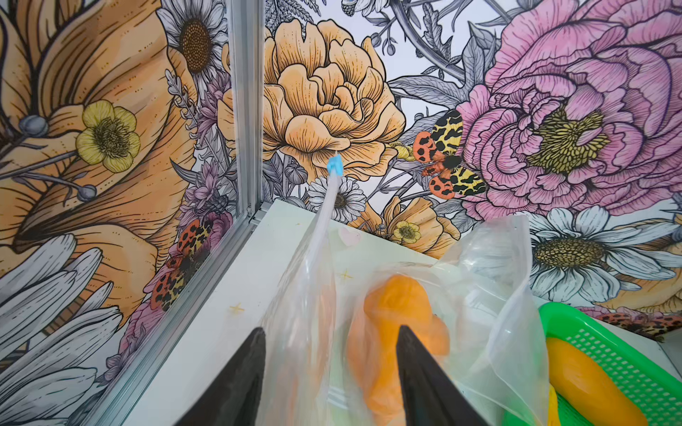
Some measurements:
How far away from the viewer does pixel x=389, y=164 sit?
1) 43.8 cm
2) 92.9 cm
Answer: 1)
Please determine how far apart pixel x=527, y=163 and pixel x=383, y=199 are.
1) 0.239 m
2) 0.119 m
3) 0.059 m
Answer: 1)
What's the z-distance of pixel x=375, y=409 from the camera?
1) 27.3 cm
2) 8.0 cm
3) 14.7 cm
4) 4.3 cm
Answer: 1)
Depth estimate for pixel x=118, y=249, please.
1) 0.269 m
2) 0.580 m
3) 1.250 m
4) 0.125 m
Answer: 1)
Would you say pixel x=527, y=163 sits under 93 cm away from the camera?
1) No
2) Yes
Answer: 2)
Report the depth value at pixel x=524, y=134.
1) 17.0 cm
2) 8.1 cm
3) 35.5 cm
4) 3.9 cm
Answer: 3)
